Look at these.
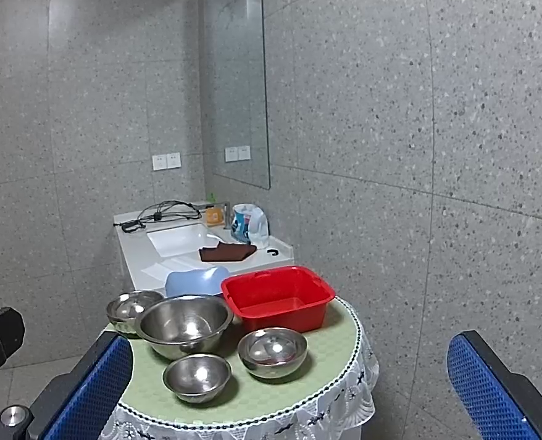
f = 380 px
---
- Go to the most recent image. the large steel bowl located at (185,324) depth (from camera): 87.2 centimeters
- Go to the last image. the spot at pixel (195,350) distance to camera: 75.5 centimeters
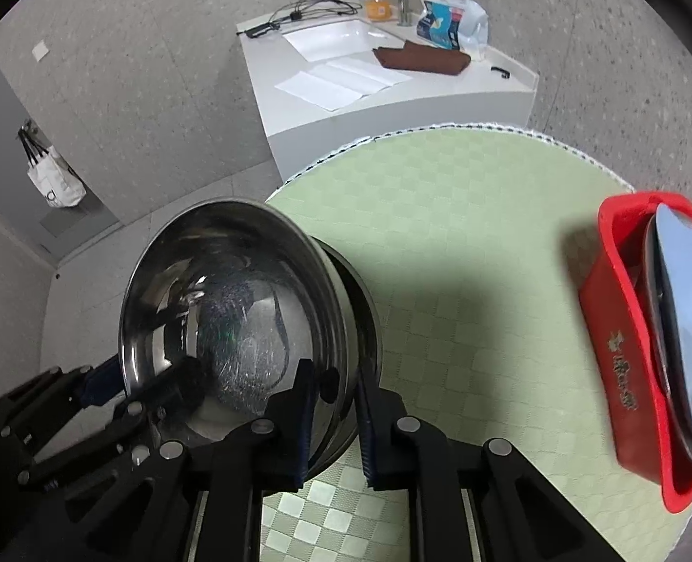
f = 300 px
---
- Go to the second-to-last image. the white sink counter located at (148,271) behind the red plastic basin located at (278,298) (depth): 49.7 centimeters
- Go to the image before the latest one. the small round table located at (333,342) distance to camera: 83.5 centimeters
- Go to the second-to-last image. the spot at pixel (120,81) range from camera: 212.5 centimeters
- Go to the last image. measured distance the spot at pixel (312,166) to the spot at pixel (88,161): 152.3 centimeters
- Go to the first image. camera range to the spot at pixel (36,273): 209.7 centimeters
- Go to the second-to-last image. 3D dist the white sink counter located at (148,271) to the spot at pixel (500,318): 128.9 centimeters
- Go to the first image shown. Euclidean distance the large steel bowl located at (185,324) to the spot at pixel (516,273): 76.6 centimeters
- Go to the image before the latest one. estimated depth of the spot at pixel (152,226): 212.1 centimeters
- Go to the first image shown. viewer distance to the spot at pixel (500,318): 74.0 centimeters
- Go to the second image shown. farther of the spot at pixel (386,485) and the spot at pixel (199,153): the spot at pixel (199,153)
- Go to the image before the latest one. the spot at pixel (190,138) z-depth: 240.3 centimeters
